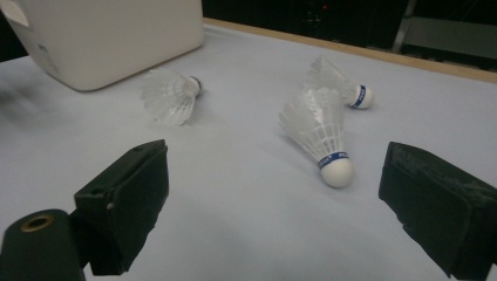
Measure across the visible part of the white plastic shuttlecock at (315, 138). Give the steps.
Real span ≈ 7.3 cm
Opposite edges: (307, 89), (321, 175)
Span in pixels = √((321 - 307)² + (175 - 89)²) = 87 px
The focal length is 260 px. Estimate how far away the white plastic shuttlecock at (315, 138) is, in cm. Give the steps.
Depth = focal length × real span / span in pixels = 260 × 7.3 / 87 = 21.8 cm
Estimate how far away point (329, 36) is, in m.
2.00
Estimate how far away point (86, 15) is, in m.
0.30
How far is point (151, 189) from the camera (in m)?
0.08
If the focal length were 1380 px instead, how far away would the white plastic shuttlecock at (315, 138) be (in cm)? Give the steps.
Depth = focal length × real span / span in pixels = 1380 × 7.3 / 87 = 115.8 cm
